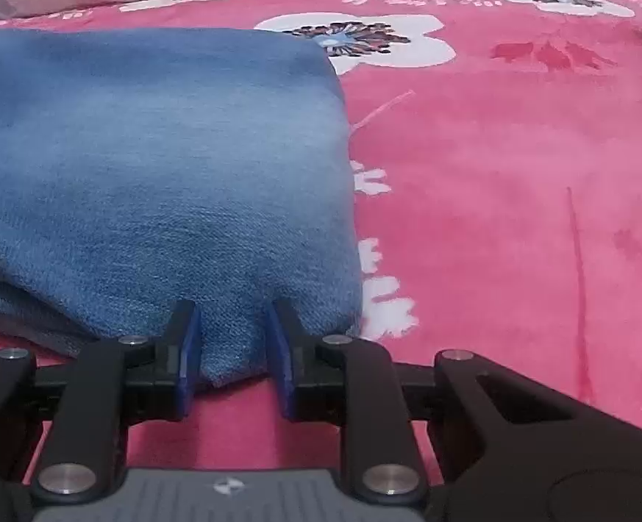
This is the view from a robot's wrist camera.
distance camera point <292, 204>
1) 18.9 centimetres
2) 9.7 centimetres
1
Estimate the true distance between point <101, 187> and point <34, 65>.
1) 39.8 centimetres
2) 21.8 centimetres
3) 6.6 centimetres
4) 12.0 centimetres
4
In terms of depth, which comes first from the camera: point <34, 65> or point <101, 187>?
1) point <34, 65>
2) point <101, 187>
2
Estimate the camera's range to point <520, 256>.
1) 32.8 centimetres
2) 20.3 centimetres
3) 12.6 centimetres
2
